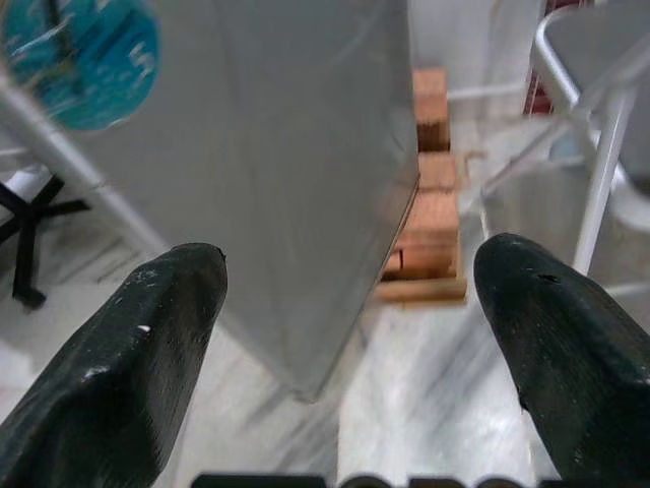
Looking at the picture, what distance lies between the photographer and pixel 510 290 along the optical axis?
0.08 metres

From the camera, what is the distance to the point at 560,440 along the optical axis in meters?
0.07

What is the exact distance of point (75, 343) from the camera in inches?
2.40

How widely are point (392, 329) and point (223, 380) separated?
36.2 centimetres

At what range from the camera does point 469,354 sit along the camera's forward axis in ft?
2.55

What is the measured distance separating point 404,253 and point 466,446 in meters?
0.35

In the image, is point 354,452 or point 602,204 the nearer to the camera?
point 602,204

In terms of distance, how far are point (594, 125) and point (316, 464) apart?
2.202 feet

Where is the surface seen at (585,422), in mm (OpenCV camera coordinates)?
(41, 28, 65)

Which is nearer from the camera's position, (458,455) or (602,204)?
(602,204)

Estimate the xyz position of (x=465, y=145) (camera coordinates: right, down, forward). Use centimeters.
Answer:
(35.5, -24.4, 104.3)

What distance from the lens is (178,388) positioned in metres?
0.08

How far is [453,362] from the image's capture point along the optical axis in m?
0.78

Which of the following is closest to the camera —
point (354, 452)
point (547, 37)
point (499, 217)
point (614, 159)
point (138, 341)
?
point (138, 341)

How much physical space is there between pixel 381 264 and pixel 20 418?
2.224 ft

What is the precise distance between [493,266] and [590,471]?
4.1 cm

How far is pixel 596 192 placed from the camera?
464 mm

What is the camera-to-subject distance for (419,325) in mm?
829

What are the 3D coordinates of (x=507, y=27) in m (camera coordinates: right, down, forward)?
(0.401, -0.471, 0.905)

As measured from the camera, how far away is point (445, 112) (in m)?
0.87

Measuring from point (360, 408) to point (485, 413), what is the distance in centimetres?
22.1

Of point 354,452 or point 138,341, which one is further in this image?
point 354,452

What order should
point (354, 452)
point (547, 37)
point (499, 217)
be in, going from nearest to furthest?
1. point (547, 37)
2. point (354, 452)
3. point (499, 217)
